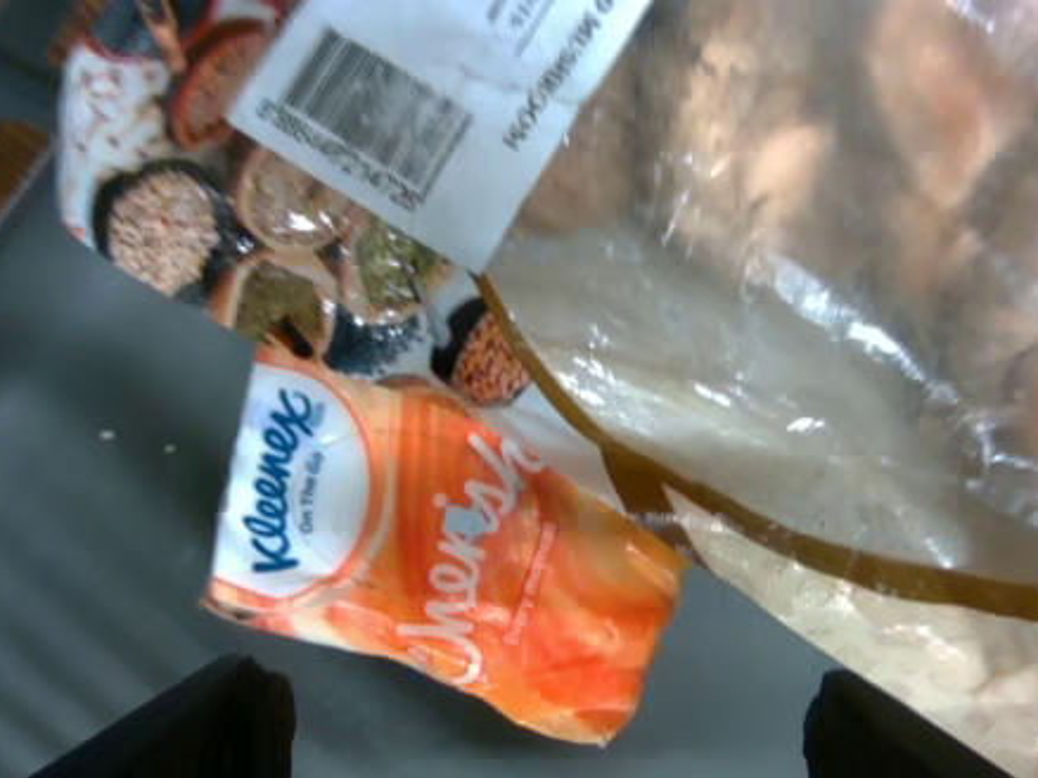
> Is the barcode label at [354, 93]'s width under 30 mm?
Yep.
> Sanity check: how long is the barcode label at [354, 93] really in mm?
22
